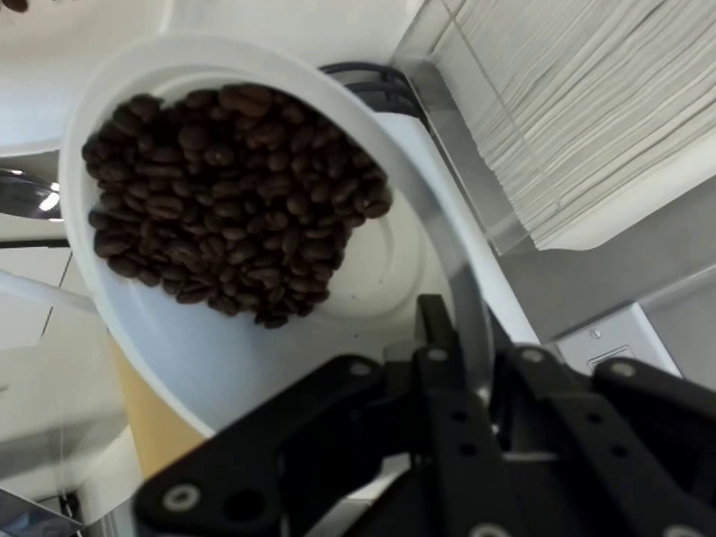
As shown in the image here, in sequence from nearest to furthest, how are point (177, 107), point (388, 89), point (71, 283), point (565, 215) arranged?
point (177, 107) < point (565, 215) < point (388, 89) < point (71, 283)

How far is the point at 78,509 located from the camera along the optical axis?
158.3 cm

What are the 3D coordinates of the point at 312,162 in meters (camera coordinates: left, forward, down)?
(0.014, 0.168, -0.032)

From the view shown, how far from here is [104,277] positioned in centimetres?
19.5

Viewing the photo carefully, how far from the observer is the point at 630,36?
255mm

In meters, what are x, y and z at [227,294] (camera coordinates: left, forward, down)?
(0.049, 0.204, 0.010)

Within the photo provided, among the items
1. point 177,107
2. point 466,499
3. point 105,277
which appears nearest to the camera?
point 466,499

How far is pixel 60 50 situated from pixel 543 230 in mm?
266

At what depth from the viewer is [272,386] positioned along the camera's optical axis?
0.697 feet

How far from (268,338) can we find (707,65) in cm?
22.0

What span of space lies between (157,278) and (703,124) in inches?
9.57

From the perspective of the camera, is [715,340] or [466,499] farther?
[715,340]

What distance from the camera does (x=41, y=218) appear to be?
36.1 cm

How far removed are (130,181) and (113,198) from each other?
0.033 ft

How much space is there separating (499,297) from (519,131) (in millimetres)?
96

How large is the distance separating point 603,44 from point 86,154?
23.5cm

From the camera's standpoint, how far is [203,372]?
0.693ft

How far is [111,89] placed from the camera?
154 millimetres

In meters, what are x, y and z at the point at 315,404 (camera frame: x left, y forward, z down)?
(0.008, 0.106, 0.026)

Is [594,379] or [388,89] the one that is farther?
[388,89]

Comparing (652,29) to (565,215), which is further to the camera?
(565,215)

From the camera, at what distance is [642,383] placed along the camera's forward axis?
115 mm

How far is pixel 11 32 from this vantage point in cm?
23.6
